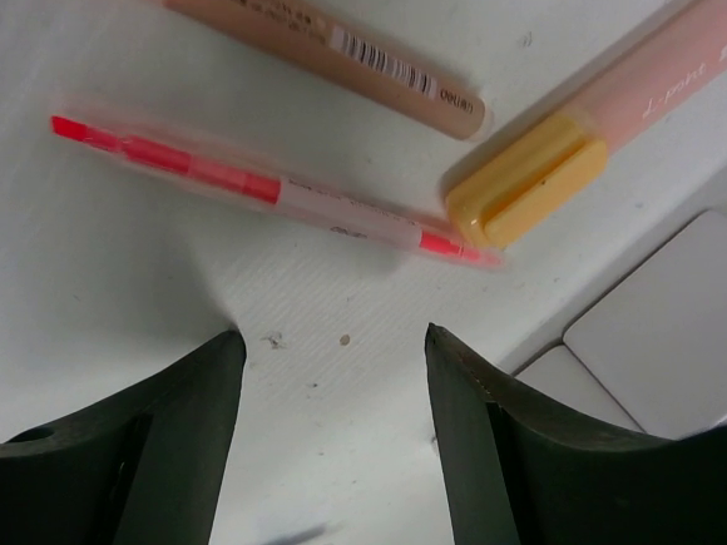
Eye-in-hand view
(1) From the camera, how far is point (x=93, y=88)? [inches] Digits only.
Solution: 3.5
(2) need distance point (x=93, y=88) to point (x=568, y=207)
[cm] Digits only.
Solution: 15.5
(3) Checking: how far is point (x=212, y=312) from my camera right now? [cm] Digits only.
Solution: 13.9
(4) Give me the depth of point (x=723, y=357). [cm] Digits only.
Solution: 20.4
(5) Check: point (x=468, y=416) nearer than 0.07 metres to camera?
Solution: No.
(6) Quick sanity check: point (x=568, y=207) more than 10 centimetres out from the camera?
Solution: Yes.
